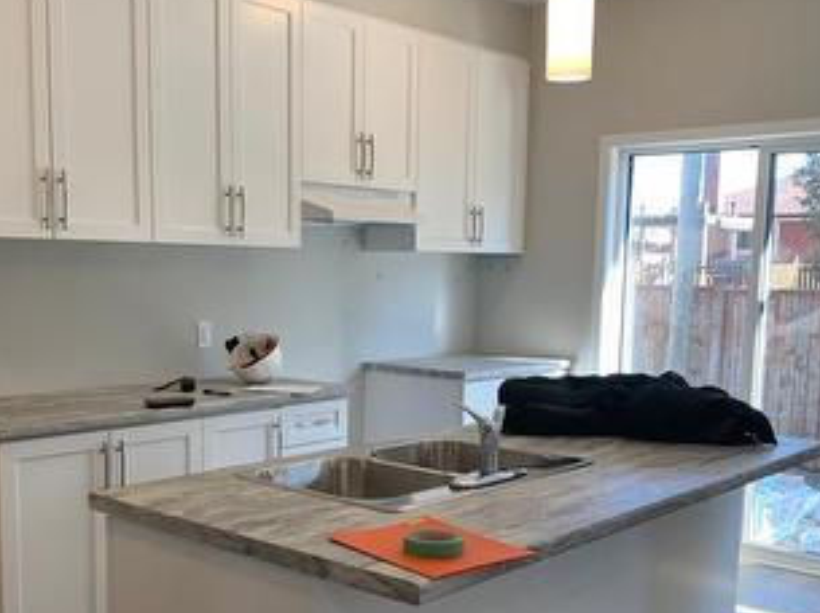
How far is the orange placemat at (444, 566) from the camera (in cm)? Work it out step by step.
Endpoints: (330, 535), (531, 554)
Real size ≈ 34.8 cm
Size in pixels = √((531 − 330)² + (554 − 535)²) = 202 px
Focal length ≈ 1000 px
Depth = focal length × real size / size in pixels = 1000 × 34.8 / 202 = 172.3 cm
